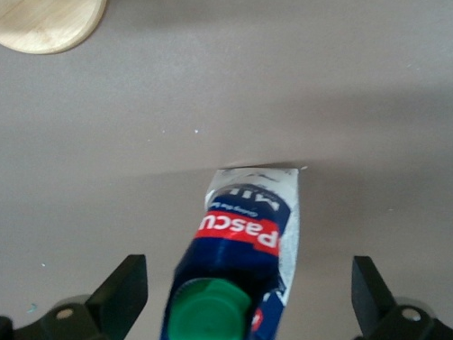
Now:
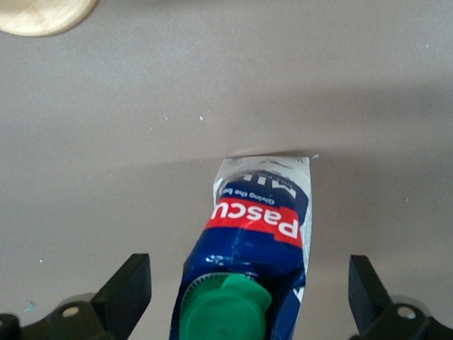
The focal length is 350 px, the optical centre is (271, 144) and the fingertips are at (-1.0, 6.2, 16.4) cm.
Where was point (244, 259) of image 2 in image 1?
[226, 266]
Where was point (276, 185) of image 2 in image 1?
[259, 198]
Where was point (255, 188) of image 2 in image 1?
[240, 201]
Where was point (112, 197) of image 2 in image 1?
[110, 205]
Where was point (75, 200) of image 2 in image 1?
[75, 207]
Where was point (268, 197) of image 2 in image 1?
[251, 210]
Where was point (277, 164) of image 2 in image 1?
[265, 177]
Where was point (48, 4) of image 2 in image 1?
[54, 25]
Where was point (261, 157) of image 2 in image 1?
[252, 169]
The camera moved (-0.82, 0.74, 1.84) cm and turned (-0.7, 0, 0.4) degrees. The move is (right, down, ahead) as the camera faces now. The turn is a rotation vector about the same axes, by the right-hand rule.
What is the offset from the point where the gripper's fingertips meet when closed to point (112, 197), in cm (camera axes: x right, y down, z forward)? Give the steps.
In image 1: (110, 205)
Lens distortion: small
Without the rotation = (110, 205) rotated by (0.7, 0, -0.4) degrees = (111, 202)
Shift in y = 202 - 197 = 5 px, too small to triangulate
Estimated depth ≈ 31.7 cm
Right of the camera = (x - centre x) · depth / focal length = (112 - 271) · 31.7 / 350 = -14.4 cm
Down from the camera = (y - centre y) · depth / focal length = (197 - 144) · 31.7 / 350 = 4.8 cm
Offset = (right, down, depth) - fingertips = (-14.4, 4.8, 31.7) - (-1.0, 6.2, 16.4) = (-13.4, -1.4, 15.3) cm
Is that point where the fingertips would close? no
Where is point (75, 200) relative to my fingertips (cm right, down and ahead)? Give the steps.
In image 1: (75, 207)
Lens distortion: small
Without the rotation = (75, 207) rotated by (0.7, 0, -0.4) degrees = (76, 204)
Shift in y = 204 - 200 = 4 px, too small to triangulate
Estimated depth ≈ 31.8 cm
Right of the camera ≈ -18.0 cm
Down from the camera ≈ 5.1 cm
Offset = (right, down, depth) - fingertips = (-18.0, 5.1, 31.8) - (-1.0, 6.2, 16.4) = (-17.0, -1.1, 15.4) cm
Is that point where the fingertips would close? no
